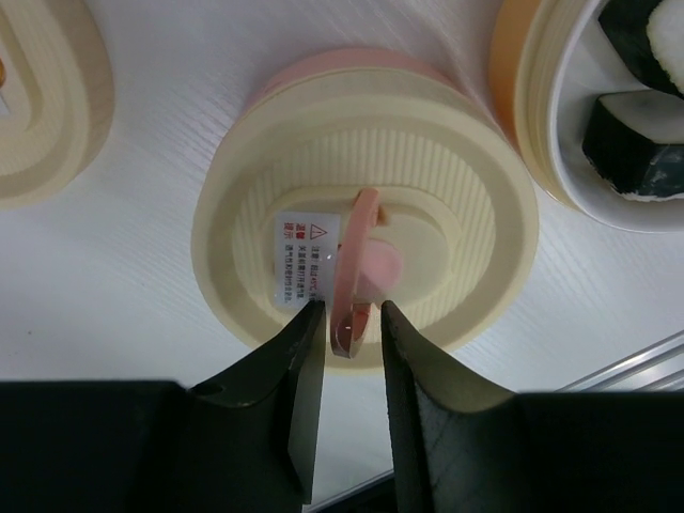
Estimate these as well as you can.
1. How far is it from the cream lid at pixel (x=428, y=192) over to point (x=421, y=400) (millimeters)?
about 76 mm
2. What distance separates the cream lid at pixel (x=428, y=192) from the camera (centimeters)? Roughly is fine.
about 13 cm
